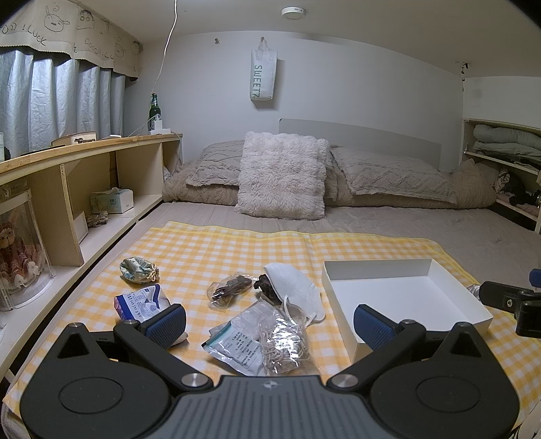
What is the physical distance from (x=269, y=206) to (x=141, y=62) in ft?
3.95

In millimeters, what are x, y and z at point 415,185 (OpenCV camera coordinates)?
(749, -194, 1164)

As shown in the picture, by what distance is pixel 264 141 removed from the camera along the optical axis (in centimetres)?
102.9

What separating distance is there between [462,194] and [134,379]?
1.65 metres

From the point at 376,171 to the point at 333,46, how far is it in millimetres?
816

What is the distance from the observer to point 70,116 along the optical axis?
2.363 ft

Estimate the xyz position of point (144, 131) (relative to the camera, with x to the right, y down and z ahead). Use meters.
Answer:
(-0.715, -0.523, 1.278)

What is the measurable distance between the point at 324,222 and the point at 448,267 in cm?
48.2

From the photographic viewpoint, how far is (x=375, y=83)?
1.31 m

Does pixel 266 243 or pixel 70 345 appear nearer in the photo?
pixel 70 345

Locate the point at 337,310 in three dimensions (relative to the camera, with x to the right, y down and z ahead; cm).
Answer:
(12.1, 16.1, 42.3)

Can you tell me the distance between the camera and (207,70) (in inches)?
48.83

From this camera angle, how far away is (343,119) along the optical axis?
1.39 meters

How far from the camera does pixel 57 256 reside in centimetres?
45.6

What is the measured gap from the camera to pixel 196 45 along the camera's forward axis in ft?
3.86

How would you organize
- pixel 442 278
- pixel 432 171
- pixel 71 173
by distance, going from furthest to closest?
1. pixel 432 171
2. pixel 71 173
3. pixel 442 278

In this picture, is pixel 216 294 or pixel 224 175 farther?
pixel 224 175

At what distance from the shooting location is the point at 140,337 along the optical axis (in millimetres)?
76

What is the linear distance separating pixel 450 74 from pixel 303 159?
146.1 cm

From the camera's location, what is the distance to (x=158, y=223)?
32.53 inches

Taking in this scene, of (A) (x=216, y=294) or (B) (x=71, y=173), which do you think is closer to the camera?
(A) (x=216, y=294)

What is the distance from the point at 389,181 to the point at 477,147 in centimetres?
100.1

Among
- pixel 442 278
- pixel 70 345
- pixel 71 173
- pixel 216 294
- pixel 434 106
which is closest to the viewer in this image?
pixel 70 345
